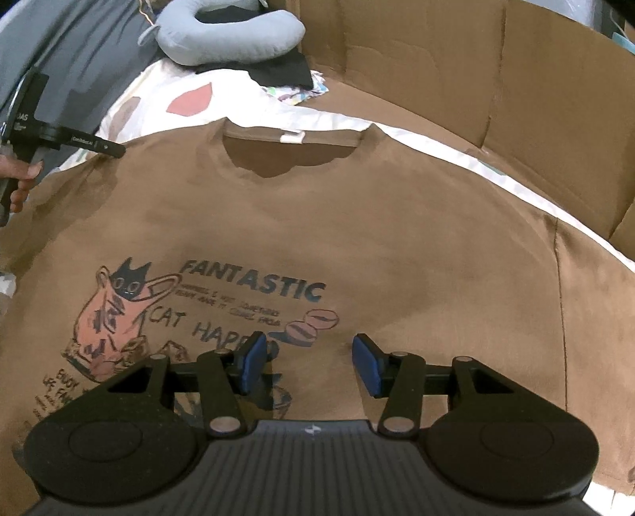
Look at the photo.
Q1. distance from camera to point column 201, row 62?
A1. About 37.9 centimeters.

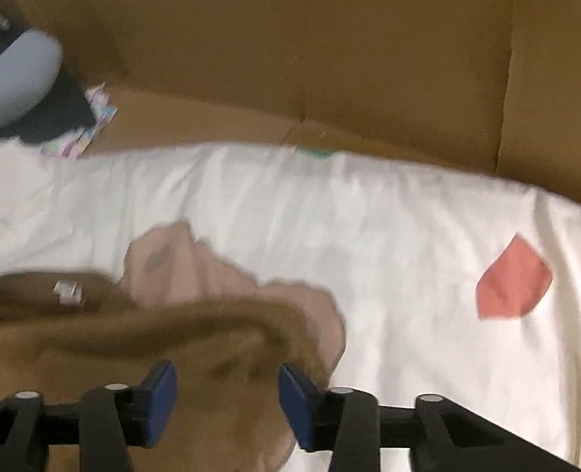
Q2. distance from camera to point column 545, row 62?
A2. About 23.4 centimeters.

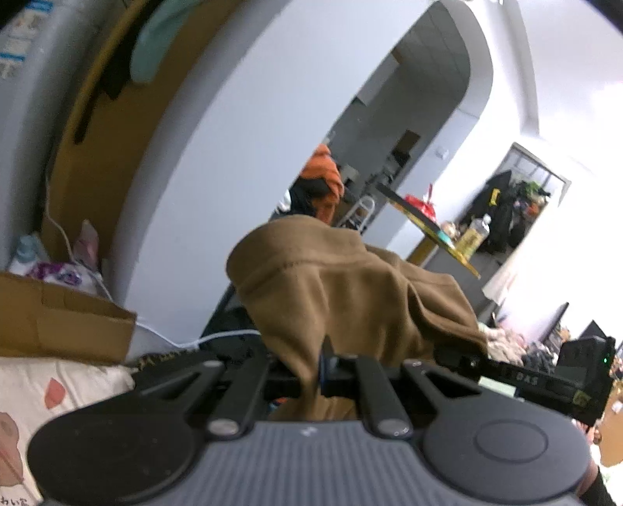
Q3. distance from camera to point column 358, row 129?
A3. About 327.6 centimeters.

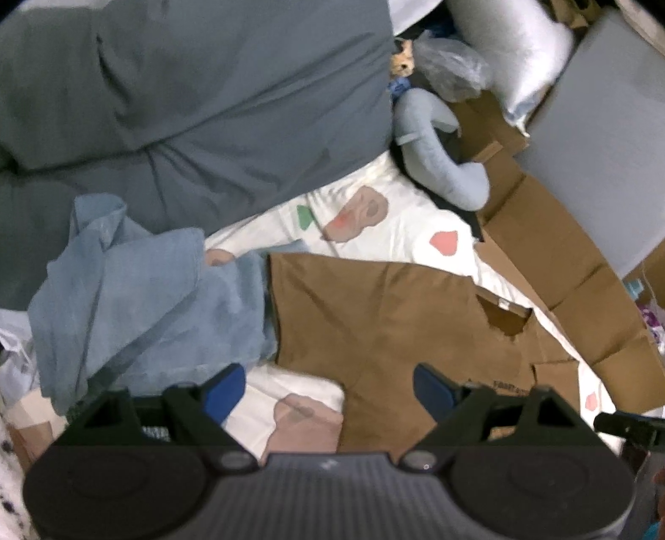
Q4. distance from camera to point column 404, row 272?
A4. About 51.8 centimeters.

